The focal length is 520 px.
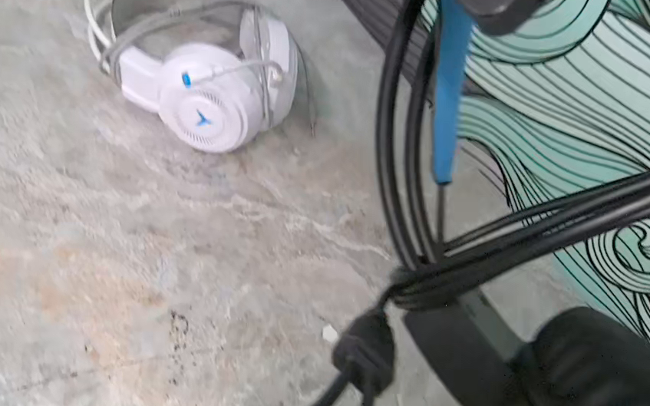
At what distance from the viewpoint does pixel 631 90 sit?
55.4cm

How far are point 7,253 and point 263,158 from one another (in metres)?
0.251

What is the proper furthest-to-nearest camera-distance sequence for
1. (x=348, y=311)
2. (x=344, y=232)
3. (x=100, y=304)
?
(x=344, y=232) > (x=348, y=311) > (x=100, y=304)

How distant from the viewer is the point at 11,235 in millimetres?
400

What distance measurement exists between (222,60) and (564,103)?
38.4 centimetres

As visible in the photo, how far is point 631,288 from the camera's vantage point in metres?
0.616

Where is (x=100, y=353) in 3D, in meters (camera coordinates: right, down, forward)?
(-0.173, 0.110, 0.384)

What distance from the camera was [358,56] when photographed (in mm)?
683

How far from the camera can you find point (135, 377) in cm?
38.5

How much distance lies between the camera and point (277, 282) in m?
0.477

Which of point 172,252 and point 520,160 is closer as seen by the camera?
point 172,252

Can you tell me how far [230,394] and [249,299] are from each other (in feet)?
0.267

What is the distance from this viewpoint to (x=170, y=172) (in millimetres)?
489

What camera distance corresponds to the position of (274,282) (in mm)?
476

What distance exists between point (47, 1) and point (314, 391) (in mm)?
441

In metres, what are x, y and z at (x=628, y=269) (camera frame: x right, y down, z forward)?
(0.348, 0.075, 0.610)

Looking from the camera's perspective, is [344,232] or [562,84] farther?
[562,84]

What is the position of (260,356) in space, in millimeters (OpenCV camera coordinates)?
(-55, 126, 434)

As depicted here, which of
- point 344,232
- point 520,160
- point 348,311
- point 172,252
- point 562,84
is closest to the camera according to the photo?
point 172,252

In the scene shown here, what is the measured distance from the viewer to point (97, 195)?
0.447 m

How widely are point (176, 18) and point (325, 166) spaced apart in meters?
0.201

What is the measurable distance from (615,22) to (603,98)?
7.0 cm

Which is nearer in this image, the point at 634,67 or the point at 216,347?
the point at 216,347
